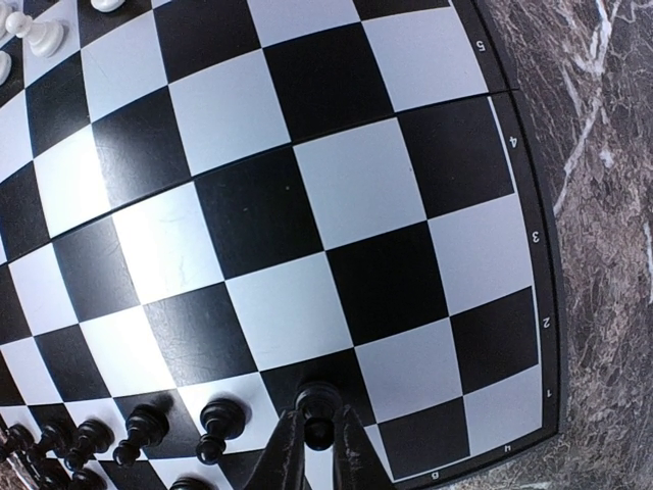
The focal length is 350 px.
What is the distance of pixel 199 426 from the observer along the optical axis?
11.1cm

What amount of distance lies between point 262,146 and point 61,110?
79mm

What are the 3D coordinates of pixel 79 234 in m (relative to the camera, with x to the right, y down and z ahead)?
(-0.083, -0.004, 0.102)

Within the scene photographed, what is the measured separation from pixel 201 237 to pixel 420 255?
0.216 ft

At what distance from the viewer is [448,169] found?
0.098 meters

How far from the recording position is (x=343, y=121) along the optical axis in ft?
0.316

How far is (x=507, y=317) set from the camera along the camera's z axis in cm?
10.3

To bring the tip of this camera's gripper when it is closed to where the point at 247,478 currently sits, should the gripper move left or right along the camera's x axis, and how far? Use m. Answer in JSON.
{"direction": "left", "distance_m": 0.028}

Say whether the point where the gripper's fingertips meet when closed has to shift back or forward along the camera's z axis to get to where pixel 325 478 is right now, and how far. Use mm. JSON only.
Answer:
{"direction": "back", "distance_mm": 33}

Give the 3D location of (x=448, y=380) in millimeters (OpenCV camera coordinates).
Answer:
(44, 45, 107)

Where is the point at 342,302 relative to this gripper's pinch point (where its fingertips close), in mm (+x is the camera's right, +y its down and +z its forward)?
(7, -35, 10)

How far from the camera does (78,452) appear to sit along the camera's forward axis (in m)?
0.097

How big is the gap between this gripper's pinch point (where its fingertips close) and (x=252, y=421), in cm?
2.9

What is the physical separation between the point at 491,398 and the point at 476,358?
20 mm

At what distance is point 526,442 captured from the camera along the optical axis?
0.365ft

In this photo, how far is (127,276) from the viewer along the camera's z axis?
10.4cm

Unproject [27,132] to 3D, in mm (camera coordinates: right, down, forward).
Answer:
(-112, -44, 98)

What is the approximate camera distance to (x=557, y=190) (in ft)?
0.371

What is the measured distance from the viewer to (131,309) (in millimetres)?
105

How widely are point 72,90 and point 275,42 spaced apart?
2.97 inches

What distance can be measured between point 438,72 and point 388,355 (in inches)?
3.52
